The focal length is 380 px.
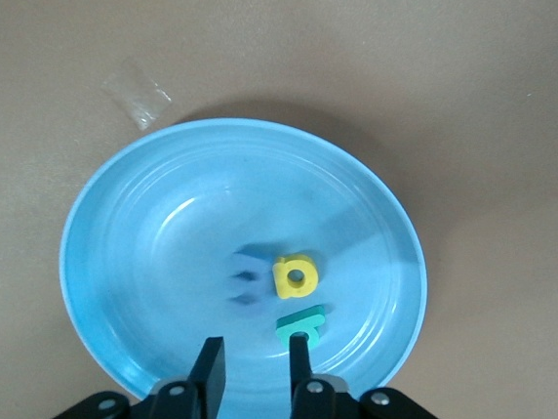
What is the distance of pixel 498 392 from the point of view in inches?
9.67

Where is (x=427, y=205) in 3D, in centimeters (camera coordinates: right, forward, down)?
(8.0, 20.3, -0.2)

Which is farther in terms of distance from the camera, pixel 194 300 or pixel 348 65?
pixel 194 300

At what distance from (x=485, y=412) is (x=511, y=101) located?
0.673 feet

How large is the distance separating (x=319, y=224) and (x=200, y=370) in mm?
100

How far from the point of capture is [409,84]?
0.597ft

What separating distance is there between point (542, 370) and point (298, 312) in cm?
16.3

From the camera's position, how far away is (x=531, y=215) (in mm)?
202

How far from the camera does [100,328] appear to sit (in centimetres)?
22.0

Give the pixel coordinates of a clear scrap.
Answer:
(136, 93)

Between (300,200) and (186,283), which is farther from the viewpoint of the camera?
(186,283)

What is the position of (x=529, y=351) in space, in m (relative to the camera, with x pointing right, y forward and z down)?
(0.157, 0.233, 0.089)

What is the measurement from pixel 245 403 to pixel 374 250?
0.134 metres

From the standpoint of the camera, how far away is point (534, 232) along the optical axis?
205 mm

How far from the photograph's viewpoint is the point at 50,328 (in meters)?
0.247

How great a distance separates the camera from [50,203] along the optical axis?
21.5 centimetres

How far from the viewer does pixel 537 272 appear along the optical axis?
21.3 cm

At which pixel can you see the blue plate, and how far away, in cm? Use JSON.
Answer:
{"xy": [141, 172], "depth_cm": 19.2}

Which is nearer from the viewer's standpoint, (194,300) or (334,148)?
(334,148)
